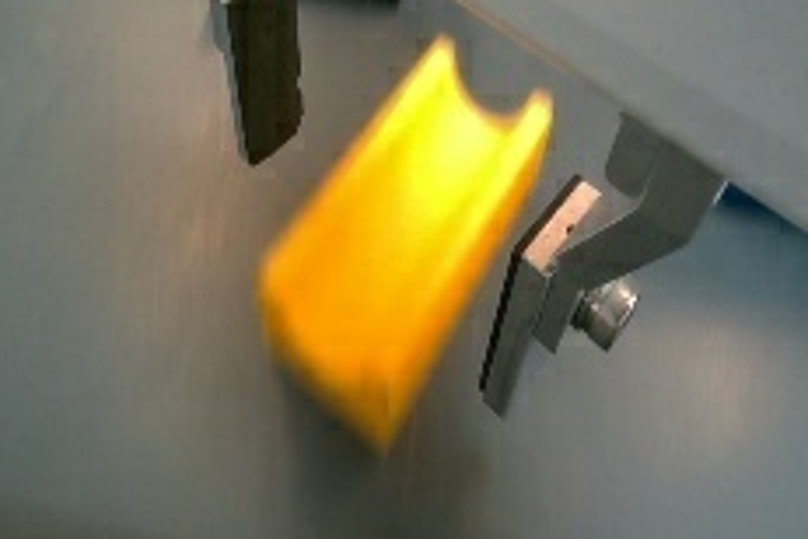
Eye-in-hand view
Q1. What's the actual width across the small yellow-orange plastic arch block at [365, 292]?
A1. About 53 mm

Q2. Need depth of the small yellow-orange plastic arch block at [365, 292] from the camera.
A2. About 165 mm

